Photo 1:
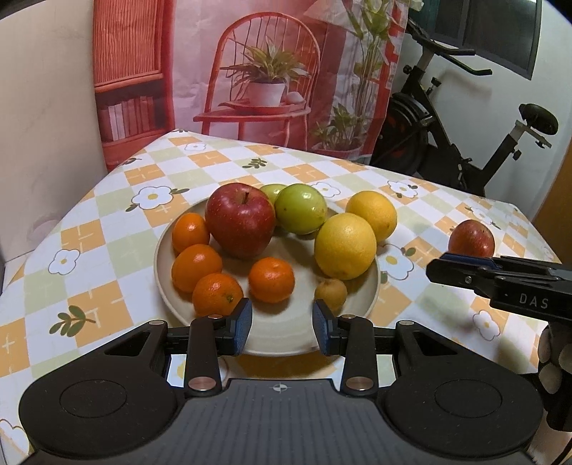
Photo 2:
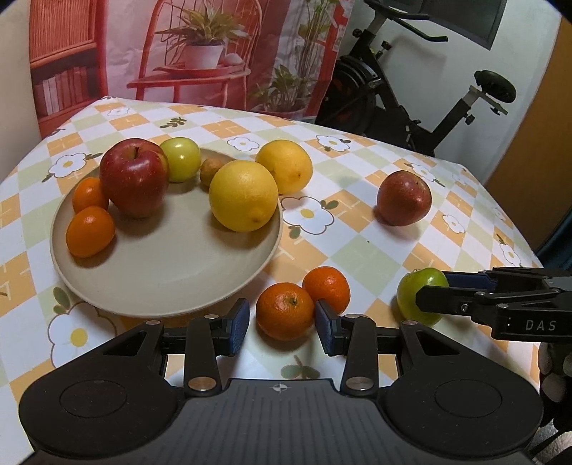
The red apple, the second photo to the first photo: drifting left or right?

right

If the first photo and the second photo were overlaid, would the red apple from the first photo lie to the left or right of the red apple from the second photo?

right

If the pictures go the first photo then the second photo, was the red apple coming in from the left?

no

